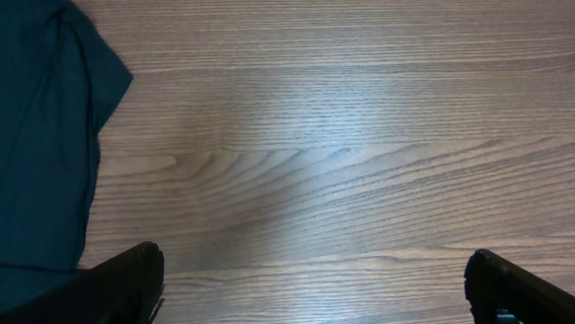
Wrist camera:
To line up with the dark cloth at [64, 75], the gripper must shift left.
From where the picture was taken, the dark cloth at [64, 75] is about 29.8 cm away.
The gripper's vertical error to the dark cloth at [64, 75], expressed in its own frame, is 0.1 cm up.
